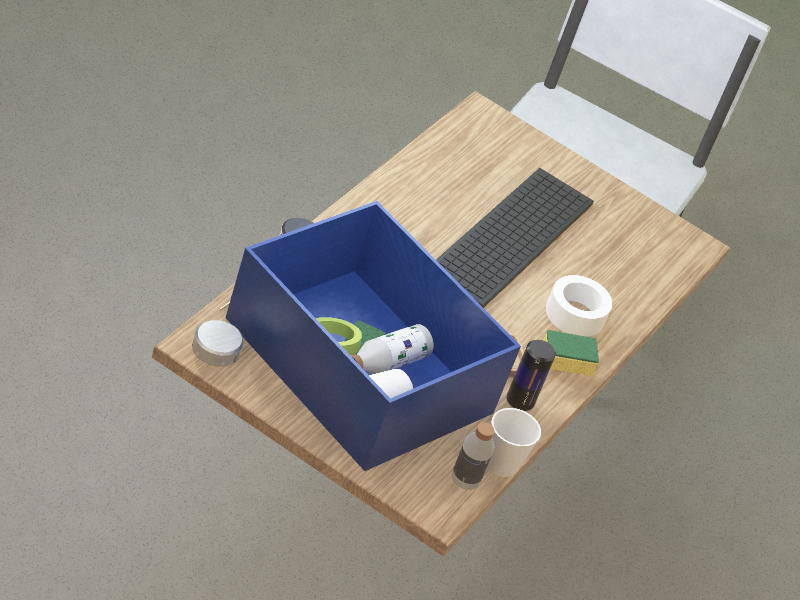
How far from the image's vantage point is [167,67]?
220.97 inches

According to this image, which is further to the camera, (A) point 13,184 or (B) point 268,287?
(A) point 13,184

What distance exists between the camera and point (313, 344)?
383.6 centimetres

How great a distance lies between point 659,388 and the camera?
205.65 inches

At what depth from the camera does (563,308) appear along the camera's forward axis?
4.191m

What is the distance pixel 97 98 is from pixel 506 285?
1.577m

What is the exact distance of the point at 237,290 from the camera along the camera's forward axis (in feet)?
12.993

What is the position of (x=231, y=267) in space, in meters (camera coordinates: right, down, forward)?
(-0.380, -0.073, 5.150)

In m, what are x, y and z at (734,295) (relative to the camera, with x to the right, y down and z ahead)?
(0.810, -0.011, 5.535)

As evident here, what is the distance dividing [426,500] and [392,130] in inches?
78.26

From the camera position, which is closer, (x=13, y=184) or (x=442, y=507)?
(x=442, y=507)

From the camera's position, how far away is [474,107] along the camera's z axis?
464.3cm

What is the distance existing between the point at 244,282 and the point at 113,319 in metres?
1.061

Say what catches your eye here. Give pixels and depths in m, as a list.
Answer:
- keyboard [513,235]: 4.354 m

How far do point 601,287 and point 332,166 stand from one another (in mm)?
1383

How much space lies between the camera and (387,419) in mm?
3757

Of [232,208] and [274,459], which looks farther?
[232,208]

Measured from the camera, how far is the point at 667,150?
5.104 metres
